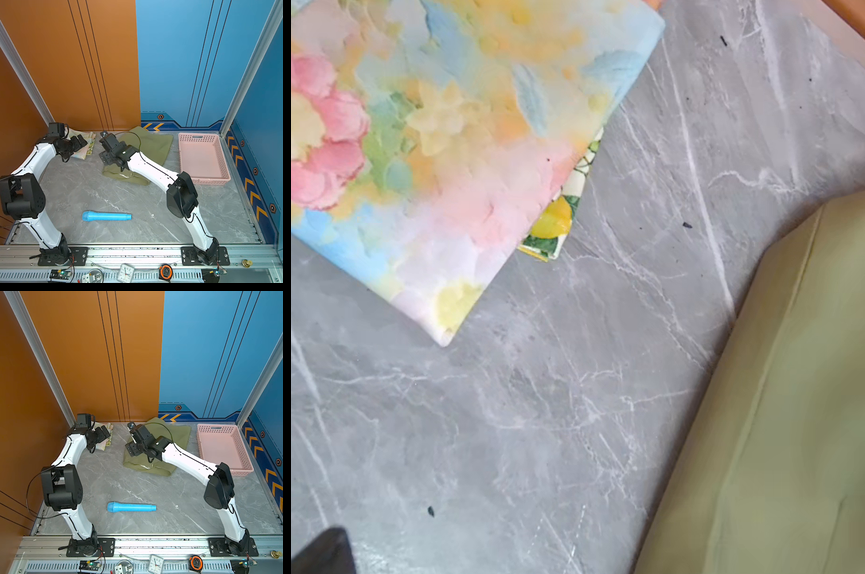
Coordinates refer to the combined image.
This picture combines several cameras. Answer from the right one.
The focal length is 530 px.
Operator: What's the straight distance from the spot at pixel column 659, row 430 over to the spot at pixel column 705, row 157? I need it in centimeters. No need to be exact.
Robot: 14
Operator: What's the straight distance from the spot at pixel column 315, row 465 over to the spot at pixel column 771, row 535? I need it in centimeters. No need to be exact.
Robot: 23
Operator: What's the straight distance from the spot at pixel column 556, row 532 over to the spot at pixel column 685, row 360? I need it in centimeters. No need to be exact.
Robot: 10
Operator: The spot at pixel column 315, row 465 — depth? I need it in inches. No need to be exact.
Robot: 9
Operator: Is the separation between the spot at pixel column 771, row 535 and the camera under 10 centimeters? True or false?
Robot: False.
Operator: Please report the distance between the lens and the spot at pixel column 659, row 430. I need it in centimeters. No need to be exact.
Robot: 27
